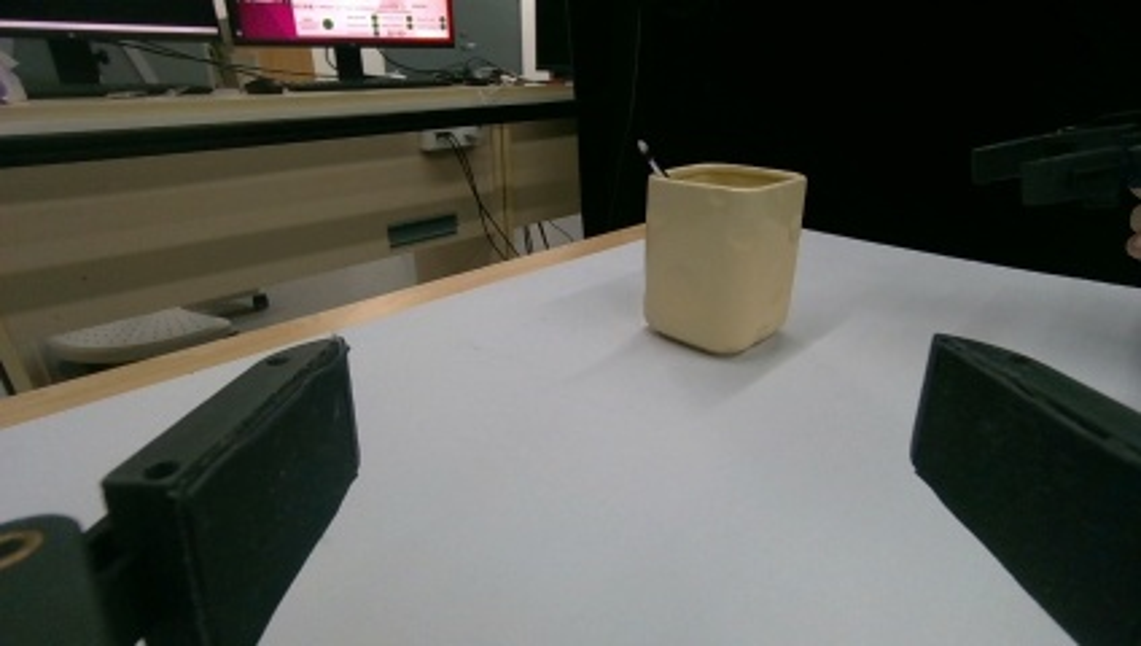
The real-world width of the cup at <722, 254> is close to 9.5cm.
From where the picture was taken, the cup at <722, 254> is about 34.8cm away.
